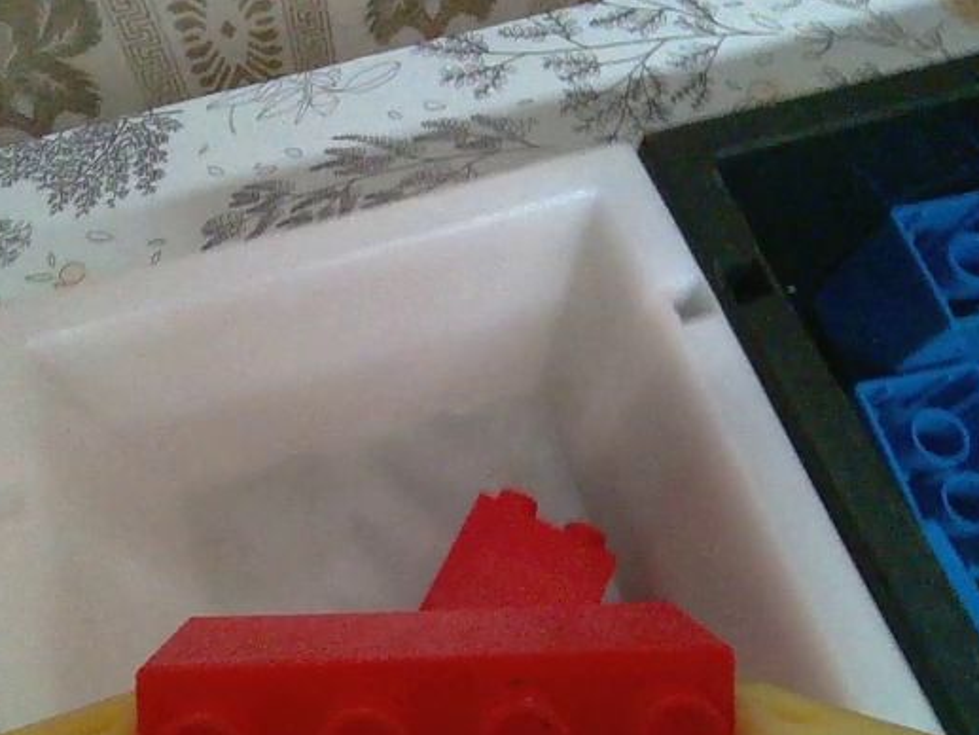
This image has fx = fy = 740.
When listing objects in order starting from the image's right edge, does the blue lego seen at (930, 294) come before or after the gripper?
before
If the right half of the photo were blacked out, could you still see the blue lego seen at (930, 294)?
no
